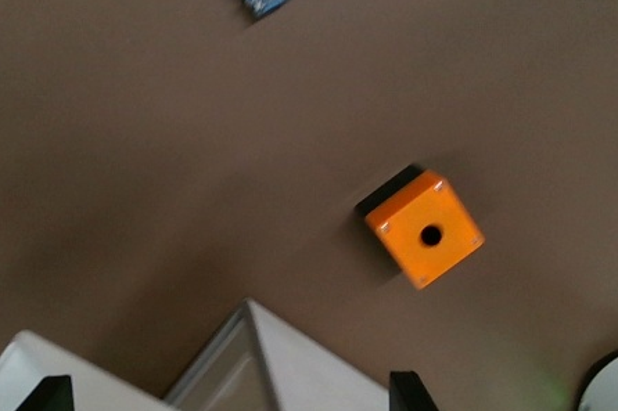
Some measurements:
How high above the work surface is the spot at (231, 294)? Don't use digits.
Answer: Zero centimetres
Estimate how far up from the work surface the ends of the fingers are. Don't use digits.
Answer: Thirty-four centimetres
